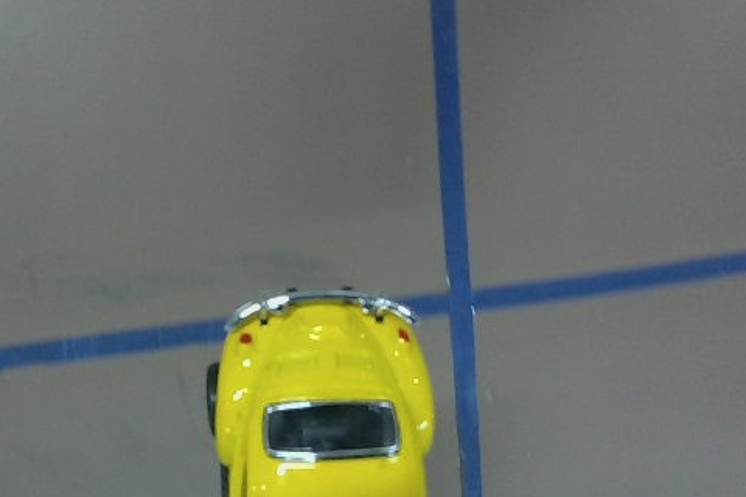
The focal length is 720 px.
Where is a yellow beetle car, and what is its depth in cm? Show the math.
Location: (322, 403)
Endpoints: (227, 493), (425, 493)
Size in pixels = 425 - 227 = 198 px
Physical size ≈ 4.1 cm
Depth = focal length * physical size / size in pixels = 720 * 4.1 / 198 = 14.9 cm
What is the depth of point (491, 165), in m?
0.31
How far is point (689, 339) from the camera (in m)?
0.34
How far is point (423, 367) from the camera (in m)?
0.17
